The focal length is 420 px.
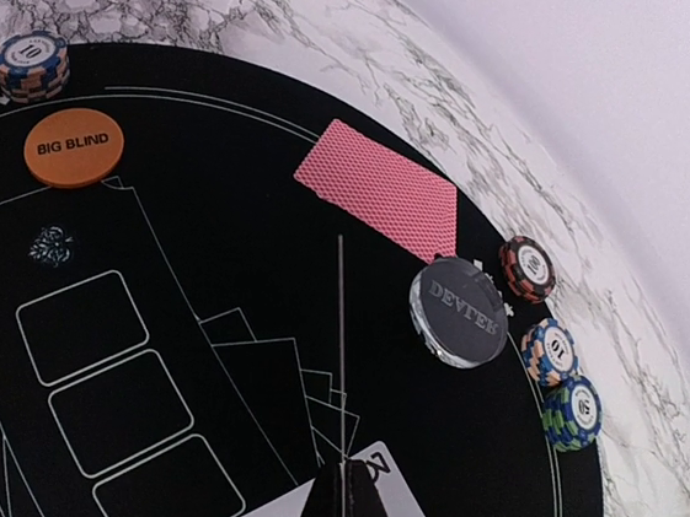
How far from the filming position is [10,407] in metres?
0.108

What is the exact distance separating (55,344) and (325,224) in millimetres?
135

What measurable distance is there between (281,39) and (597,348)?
0.325m

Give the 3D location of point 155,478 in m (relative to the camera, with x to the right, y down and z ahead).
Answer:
(-0.064, 0.075, 0.121)

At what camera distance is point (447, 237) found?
0.244 m

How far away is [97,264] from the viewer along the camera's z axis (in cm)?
14.8

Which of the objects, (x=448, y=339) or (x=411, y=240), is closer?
(x=448, y=339)

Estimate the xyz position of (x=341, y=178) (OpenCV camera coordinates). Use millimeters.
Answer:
(-2, -44, 229)

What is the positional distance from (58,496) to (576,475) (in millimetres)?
256

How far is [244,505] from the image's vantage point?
12.9 centimetres

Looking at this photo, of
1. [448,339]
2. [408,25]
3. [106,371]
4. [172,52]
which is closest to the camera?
[106,371]

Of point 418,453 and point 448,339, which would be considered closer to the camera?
point 418,453

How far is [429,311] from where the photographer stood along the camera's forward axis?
0.659ft

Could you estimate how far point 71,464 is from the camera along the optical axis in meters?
0.110

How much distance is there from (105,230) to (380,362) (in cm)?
13.2

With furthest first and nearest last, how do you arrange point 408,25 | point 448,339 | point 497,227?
point 408,25, point 497,227, point 448,339

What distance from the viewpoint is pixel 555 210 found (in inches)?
13.24

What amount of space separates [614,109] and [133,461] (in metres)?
0.456

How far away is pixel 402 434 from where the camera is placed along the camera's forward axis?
0.560ft

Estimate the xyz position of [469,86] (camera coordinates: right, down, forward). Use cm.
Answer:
(12.2, -16.8, 38.0)

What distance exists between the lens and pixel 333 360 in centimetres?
17.4

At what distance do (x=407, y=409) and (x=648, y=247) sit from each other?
351 millimetres

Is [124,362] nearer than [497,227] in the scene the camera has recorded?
Yes
